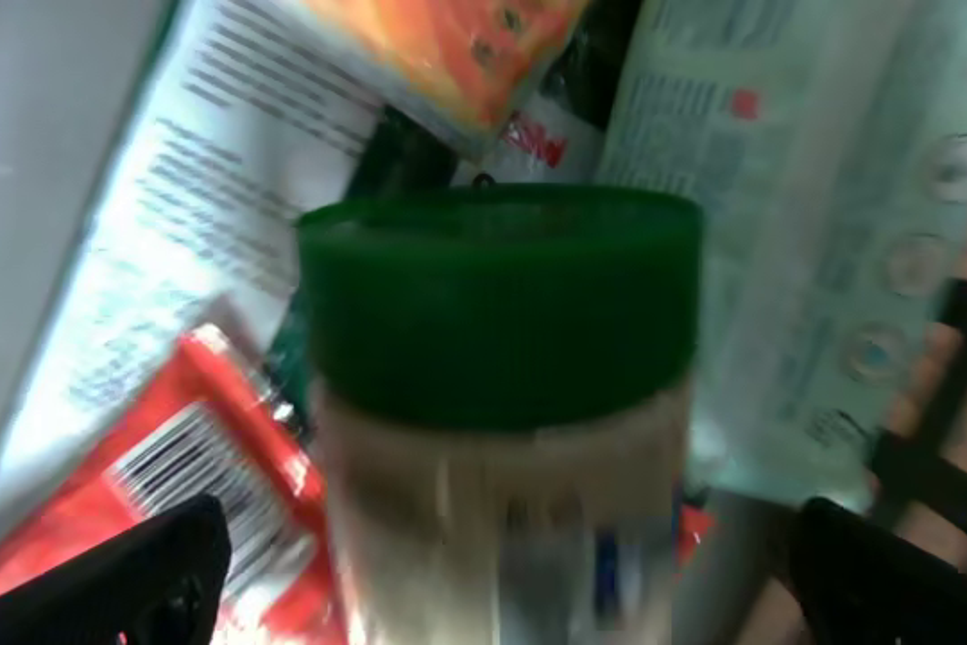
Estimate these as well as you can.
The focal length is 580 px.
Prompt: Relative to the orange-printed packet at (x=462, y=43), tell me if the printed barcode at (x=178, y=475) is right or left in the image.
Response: left

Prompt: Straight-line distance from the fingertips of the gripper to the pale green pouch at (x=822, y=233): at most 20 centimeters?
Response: Yes.

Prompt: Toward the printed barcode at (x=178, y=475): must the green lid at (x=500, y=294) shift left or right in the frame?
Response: left

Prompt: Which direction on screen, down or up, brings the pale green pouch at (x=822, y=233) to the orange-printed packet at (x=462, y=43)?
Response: up

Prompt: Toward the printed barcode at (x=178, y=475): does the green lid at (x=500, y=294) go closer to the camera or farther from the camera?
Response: farther

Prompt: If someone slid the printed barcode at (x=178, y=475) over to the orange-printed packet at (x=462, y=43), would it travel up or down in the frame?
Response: up

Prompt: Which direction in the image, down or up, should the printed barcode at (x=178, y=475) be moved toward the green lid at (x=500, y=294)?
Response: up

